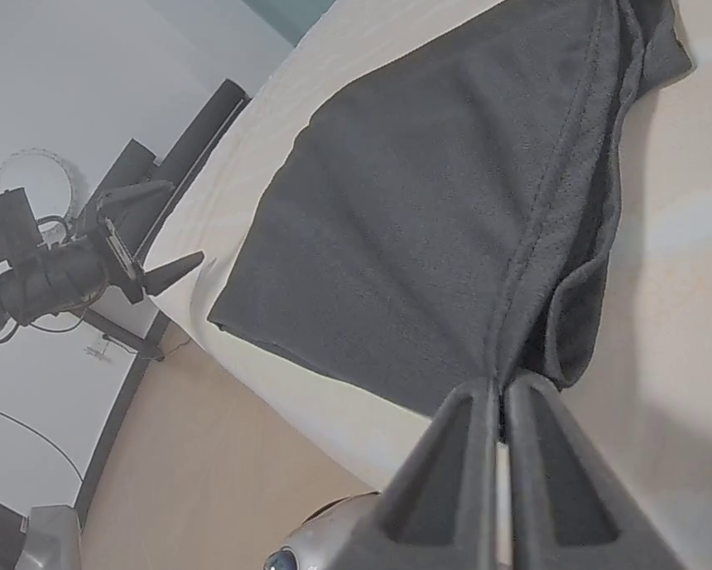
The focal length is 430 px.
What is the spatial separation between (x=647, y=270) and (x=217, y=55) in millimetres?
2790

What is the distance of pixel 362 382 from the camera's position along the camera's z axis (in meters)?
0.172

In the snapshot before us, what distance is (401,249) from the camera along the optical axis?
17.4 cm

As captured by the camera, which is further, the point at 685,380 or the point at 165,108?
the point at 165,108

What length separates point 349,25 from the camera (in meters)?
0.724

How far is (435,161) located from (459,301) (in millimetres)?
71

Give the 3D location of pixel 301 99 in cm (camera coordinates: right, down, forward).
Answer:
(-9.5, -27.8, 63.8)

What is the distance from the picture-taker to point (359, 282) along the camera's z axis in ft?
0.624

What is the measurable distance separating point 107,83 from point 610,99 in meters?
2.810

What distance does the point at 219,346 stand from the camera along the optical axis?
390mm

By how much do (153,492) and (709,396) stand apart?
2381 millimetres

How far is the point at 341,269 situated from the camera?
0.676ft

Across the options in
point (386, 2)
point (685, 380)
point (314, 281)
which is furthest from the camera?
point (386, 2)

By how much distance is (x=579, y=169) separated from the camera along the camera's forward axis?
4.52 inches

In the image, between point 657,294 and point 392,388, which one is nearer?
point 657,294

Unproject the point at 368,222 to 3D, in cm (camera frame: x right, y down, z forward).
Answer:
(0.5, -2.9, 20.3)

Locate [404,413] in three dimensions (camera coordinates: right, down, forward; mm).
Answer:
(16, 46, 158)

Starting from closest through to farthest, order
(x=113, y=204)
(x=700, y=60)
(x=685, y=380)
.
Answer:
1. (x=685, y=380)
2. (x=700, y=60)
3. (x=113, y=204)

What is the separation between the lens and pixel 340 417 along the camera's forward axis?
201 mm

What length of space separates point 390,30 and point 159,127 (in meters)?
2.356

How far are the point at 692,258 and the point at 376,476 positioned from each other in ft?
0.465

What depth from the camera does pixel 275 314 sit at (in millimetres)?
250

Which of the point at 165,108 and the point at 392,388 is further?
the point at 165,108
